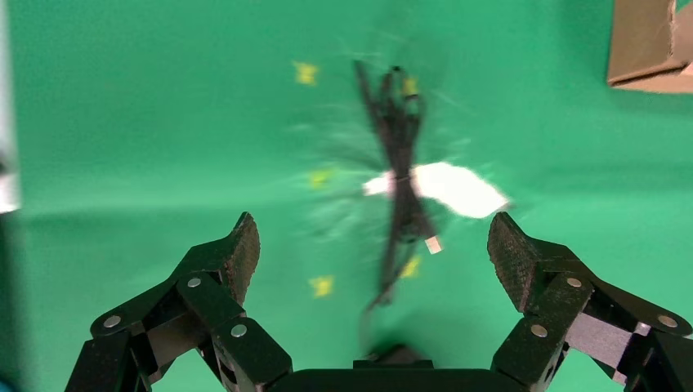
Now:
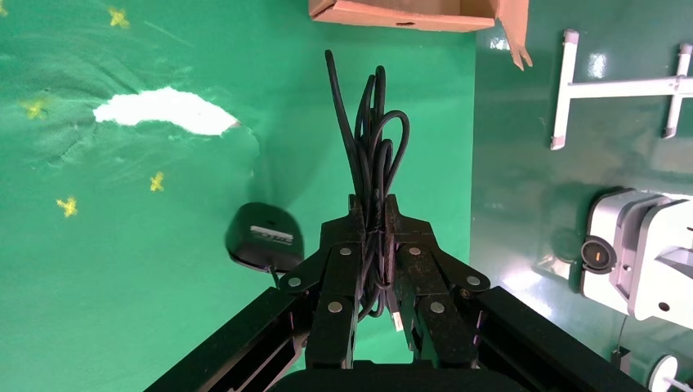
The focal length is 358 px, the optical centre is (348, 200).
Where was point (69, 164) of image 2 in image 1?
[331, 240]
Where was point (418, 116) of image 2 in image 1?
out of view
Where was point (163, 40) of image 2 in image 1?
[446, 109]
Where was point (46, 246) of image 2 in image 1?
[292, 327]
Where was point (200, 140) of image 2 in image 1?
[463, 223]
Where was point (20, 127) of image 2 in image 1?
[297, 198]
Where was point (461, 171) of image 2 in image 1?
out of view
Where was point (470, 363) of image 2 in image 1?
on the gripper
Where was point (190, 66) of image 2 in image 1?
[469, 138]
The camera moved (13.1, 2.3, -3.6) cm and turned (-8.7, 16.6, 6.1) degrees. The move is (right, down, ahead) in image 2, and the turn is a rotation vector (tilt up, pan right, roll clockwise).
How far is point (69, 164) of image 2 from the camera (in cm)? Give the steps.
Same point in image 1: (331, 240)
Lens distortion: small
With the camera's turn undone = (331, 240) rotated by (8.7, -16.6, -6.1) degrees = (225, 193)
Parallax in x = 225 - 69 = 156 px
Pixels from centre = 225 - 348 = -123 px
Depth = (focal length * move right - pixels from centre * move ahead) / parallax = (358 * 13.1 - (-123) * (-3.6)) / 156 = (4689.8 - 442.8) / 156 = 4247 / 156 = 27.2 cm
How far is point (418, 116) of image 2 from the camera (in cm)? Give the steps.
Same point in image 1: out of view, so can't triangulate
Depth by eye: about 38.6 cm
